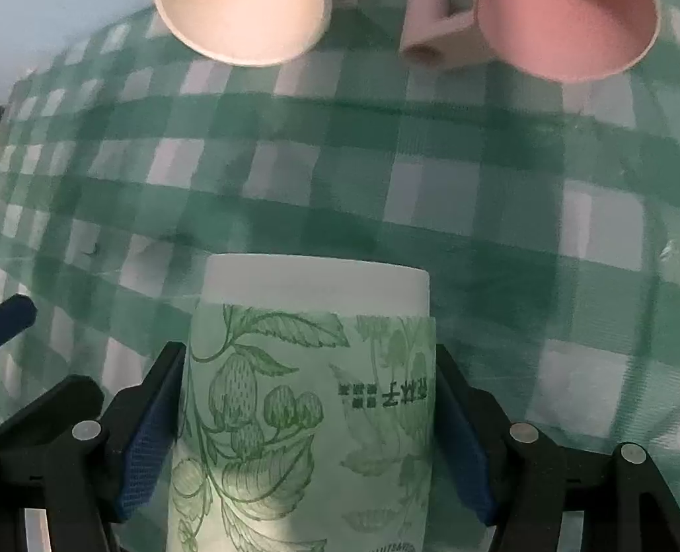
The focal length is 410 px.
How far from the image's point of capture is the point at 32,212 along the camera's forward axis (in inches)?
10.30

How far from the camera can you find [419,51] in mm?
152

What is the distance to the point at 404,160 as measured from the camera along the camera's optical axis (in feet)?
0.526

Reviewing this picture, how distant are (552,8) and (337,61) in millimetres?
109

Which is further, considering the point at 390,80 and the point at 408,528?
the point at 390,80

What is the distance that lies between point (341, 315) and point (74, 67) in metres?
0.379

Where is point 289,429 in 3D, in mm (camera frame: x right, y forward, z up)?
(-9, 75, -30)

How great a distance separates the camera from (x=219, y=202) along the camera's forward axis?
7.44 inches

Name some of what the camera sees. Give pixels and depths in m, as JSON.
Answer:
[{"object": "checked tablecloth", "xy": [616, 230], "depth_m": 0.126}, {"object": "green leaf-print paper cup", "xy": [307, 454], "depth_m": 0.074}]

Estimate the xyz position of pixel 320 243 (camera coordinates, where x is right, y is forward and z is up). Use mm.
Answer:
(-8, 167, 13)

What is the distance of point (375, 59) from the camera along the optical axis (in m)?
0.173

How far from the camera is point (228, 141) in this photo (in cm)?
19.5

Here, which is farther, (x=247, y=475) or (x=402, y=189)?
(x=402, y=189)

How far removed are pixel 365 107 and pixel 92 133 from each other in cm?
20.8

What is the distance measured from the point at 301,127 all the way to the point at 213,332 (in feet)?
0.411

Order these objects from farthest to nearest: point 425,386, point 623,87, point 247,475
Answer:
1. point 623,87
2. point 425,386
3. point 247,475

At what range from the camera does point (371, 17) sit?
0.178 meters

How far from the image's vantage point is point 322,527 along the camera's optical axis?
0.070 metres
